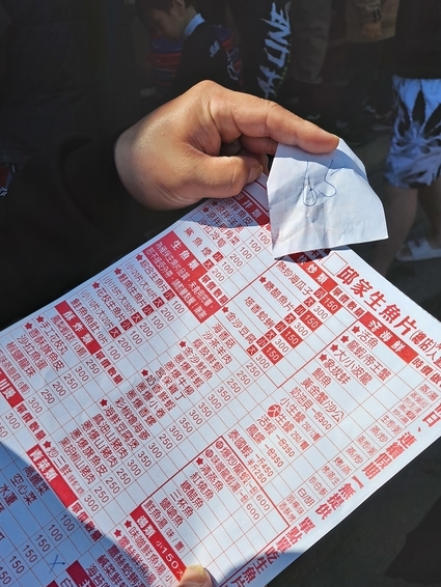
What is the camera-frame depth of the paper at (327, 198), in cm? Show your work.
Edges: (267, 201), (381, 201)
Actual size across the view ≈ 7.5 cm
Size in pixels = 381 - 267 = 114 px
Focal length ≈ 460 px
Distance = focal length · actual size / size in pixels = 460 · 7.5 / 114 = 30.3 cm
